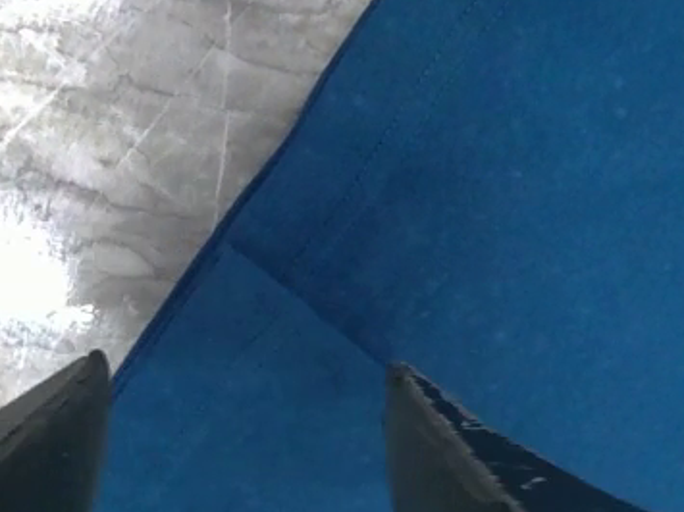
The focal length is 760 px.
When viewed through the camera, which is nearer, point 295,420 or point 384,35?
point 384,35

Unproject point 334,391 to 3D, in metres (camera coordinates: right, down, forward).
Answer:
(-0.002, 0.038, 0.208)

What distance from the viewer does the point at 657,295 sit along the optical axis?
0.714ft

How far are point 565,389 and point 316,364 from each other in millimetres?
74

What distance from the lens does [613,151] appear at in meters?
0.20

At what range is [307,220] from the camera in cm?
19.2

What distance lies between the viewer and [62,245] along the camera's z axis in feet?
0.60

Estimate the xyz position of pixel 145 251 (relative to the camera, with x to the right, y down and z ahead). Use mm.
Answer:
(-50, -1, 187)

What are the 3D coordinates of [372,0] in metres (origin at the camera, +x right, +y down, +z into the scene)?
(0.007, -0.060, 0.181)

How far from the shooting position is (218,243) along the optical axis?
0.623 feet

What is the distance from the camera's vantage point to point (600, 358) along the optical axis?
22.1 cm

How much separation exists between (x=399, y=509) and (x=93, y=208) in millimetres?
103

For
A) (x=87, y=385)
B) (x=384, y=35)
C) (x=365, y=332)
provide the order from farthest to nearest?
(x=365, y=332) → (x=384, y=35) → (x=87, y=385)

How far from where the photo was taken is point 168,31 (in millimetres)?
173

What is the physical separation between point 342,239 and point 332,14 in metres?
0.06

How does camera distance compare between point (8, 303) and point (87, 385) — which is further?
point (8, 303)

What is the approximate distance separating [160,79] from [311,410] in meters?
0.10

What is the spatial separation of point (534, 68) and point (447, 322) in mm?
69

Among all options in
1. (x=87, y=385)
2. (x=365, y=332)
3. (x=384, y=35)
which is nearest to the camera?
(x=87, y=385)

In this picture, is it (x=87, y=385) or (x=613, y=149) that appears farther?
(x=613, y=149)

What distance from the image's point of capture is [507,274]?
0.680ft

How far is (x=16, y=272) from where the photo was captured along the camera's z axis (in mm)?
182

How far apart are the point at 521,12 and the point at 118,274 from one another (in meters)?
0.12
